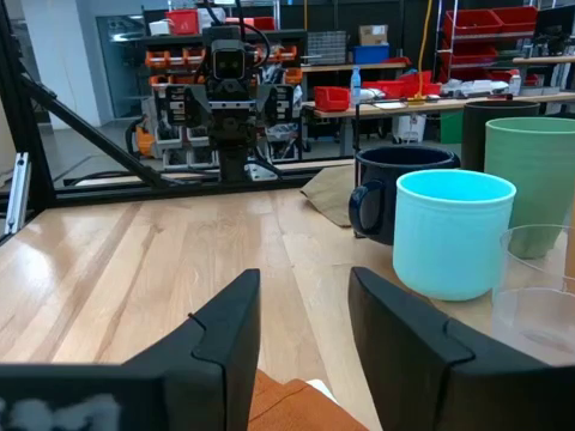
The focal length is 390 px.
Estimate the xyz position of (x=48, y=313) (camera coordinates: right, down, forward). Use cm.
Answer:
(-25.5, 10.4, 39.5)

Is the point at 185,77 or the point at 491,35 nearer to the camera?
the point at 185,77

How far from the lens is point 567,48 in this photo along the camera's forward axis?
11.206ft

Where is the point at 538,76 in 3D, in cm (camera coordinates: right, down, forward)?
(235.6, -131.5, 375.5)

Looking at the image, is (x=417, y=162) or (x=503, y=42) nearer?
(x=417, y=162)

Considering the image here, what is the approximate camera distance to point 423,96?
8.090ft

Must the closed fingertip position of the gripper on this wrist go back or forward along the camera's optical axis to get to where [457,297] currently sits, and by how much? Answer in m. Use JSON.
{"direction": "forward", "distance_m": 0.199}

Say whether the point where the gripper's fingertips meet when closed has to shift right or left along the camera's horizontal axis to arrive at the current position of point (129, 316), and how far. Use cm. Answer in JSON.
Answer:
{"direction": "left", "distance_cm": 16.6}

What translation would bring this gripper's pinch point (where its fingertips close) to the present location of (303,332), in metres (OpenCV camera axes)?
(0.010, 0.089, 0.249)

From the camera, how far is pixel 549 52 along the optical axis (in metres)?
3.529

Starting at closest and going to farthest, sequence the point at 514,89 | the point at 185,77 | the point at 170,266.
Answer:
1. the point at 170,266
2. the point at 185,77
3. the point at 514,89

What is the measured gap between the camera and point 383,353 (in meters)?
0.081

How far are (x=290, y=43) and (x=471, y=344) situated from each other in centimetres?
240.5

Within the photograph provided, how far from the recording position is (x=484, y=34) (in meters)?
3.911

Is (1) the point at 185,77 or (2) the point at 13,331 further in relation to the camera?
(1) the point at 185,77

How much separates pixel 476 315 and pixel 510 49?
4633mm

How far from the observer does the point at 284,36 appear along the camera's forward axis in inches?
85.52

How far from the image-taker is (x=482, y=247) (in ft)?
0.956

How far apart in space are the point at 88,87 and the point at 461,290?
541.6 centimetres

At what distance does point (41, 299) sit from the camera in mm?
417

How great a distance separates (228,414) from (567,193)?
15.17 inches

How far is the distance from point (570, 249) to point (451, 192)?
3.81 inches

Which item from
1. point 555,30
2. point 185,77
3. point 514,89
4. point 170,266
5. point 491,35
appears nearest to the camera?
point 170,266

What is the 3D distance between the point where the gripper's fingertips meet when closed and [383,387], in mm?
36

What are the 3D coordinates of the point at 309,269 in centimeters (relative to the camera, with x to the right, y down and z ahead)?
(2.5, 6.5, 46.3)

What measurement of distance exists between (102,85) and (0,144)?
5.681 ft

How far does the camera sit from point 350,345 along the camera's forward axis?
1.115 ft
